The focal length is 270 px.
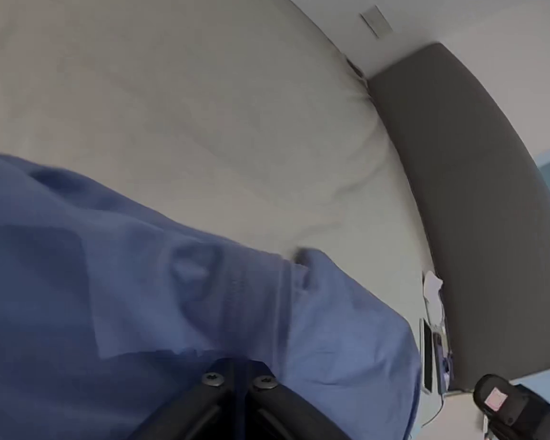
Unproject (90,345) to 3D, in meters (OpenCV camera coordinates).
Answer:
(-0.070, 0.048, 0.080)

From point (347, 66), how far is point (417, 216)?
2.415 feet

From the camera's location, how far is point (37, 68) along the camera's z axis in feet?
0.344

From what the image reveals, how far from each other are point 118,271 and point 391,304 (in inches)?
15.24

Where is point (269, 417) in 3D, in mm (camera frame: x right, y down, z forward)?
(0, 57, 65)

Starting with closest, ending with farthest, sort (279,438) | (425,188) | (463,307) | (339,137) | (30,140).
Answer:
1. (279,438)
2. (30,140)
3. (339,137)
4. (463,307)
5. (425,188)

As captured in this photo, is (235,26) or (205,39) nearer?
(205,39)

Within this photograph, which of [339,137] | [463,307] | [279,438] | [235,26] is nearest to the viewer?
[279,438]

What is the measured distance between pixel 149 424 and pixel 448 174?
43.09 inches

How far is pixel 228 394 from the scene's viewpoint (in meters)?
0.075

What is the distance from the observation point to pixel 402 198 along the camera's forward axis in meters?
0.749

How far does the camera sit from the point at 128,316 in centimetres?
9.5

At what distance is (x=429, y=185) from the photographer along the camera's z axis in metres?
0.926

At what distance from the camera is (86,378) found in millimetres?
73

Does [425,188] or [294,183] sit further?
[425,188]

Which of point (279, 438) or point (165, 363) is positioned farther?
point (165, 363)

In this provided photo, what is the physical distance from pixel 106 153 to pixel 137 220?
0.156 feet

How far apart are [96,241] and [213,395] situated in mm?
77

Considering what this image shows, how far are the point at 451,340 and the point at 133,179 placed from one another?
0.932 m

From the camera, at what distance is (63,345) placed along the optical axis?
0.072 meters

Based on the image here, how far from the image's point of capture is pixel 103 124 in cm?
13.1

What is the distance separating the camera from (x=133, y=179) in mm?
136

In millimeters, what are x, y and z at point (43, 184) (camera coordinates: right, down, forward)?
(-103, -18, 92)
